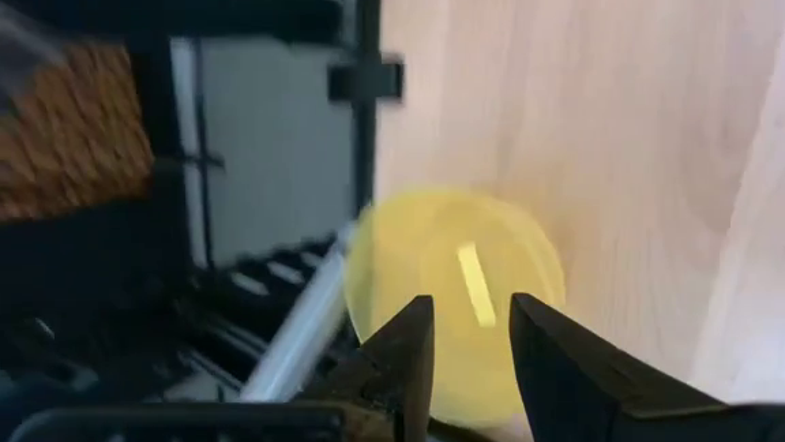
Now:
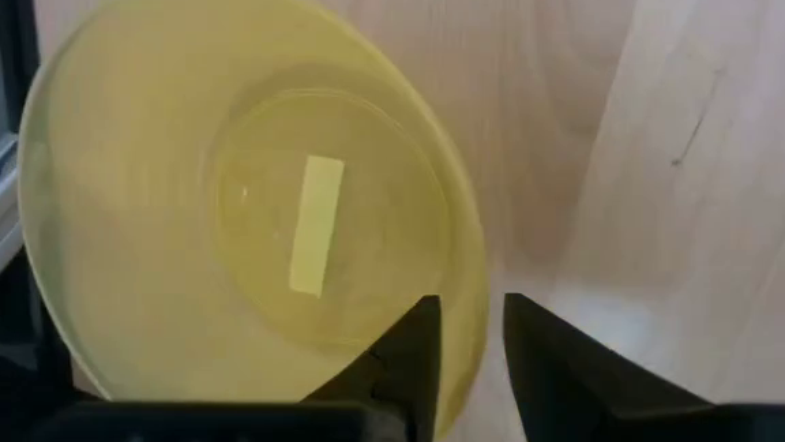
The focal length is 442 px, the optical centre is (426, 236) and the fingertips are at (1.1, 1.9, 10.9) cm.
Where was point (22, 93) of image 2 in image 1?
[358, 205]
